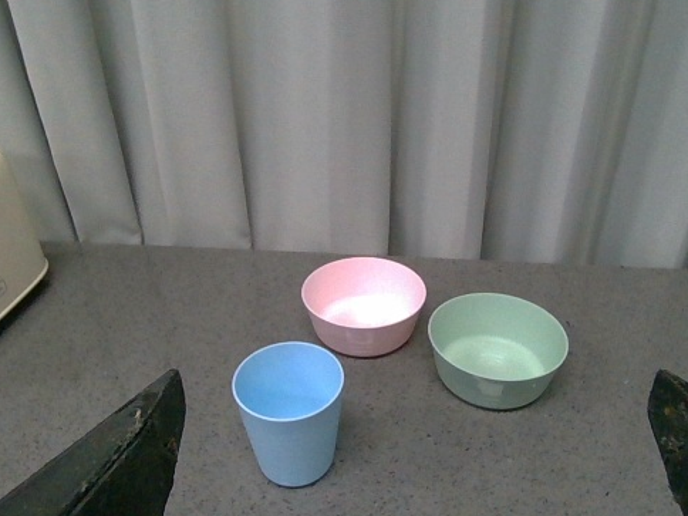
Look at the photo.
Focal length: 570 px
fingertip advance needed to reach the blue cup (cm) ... 25.6
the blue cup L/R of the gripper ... left
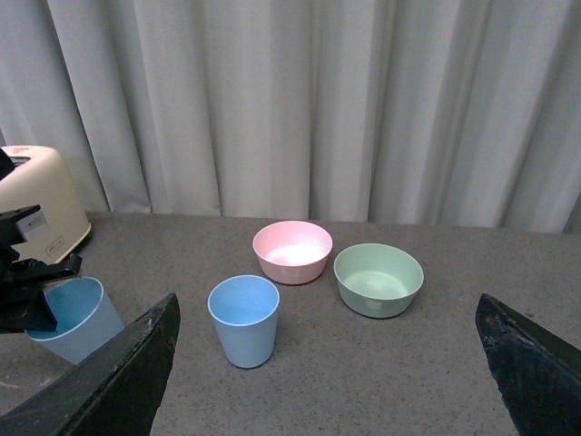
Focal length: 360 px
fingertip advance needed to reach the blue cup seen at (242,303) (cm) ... 25.4
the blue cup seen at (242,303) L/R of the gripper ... left
